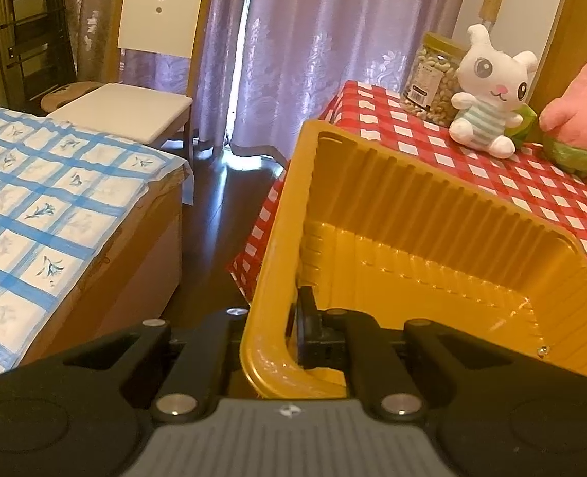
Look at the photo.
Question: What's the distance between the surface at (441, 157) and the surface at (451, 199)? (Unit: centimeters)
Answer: about 25.1 centimeters

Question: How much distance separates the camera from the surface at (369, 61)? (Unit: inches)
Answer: about 56.1 inches

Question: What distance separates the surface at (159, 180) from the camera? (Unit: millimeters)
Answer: about 787 millimeters

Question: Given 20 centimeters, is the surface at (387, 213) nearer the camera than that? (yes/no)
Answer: no

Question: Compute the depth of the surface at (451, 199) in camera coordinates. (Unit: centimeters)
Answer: about 26.7 centimeters

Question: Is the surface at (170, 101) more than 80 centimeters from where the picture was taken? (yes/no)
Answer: yes

